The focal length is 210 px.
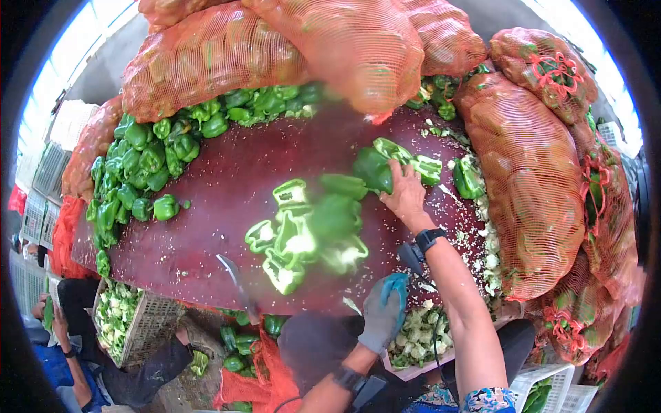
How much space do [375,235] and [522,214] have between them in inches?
14.66

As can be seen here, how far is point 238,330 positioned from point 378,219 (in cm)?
65.9

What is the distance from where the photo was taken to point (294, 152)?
60.0cm

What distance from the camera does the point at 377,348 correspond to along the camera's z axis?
0.294 meters

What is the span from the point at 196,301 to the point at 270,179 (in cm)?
39.3

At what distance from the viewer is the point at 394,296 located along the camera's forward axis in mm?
327

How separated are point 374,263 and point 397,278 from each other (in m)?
0.109

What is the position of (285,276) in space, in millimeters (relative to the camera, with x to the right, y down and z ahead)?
(-94, 126, 434)

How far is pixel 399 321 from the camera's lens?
301mm

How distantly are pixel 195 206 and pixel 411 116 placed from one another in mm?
769

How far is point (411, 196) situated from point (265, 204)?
357mm

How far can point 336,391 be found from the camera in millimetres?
270

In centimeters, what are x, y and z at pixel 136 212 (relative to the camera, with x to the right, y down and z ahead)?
(-68.2, -1.8, 51.6)

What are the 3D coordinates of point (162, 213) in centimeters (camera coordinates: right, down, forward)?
(-50.5, -1.4, 49.7)

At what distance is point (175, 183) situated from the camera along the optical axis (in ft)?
1.948

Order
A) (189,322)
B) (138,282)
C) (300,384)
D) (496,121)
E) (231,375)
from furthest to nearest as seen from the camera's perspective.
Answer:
(189,322), (231,375), (138,282), (496,121), (300,384)

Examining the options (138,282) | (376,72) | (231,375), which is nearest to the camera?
(376,72)

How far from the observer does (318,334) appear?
34.3 centimetres

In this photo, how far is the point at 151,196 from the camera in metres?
0.582

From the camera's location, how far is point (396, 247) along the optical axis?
47.7 centimetres

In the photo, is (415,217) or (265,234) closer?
(415,217)

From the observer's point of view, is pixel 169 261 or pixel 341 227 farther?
pixel 169 261

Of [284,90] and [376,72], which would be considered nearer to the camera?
[376,72]
